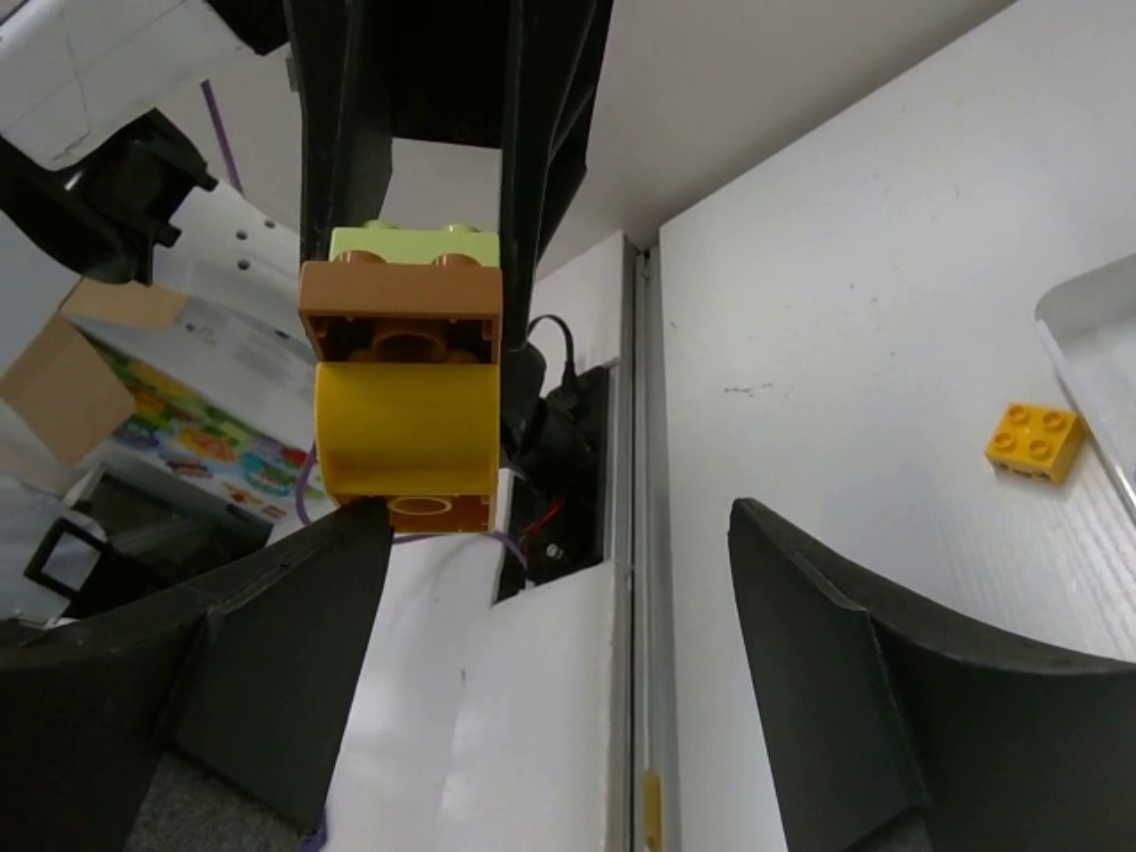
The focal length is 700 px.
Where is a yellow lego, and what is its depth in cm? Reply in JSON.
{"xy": [1035, 442], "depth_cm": 33.1}
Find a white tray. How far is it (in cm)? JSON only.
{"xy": [1087, 318], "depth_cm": 35.6}
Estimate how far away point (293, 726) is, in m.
0.102
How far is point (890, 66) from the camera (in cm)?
60.6
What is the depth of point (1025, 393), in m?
0.368
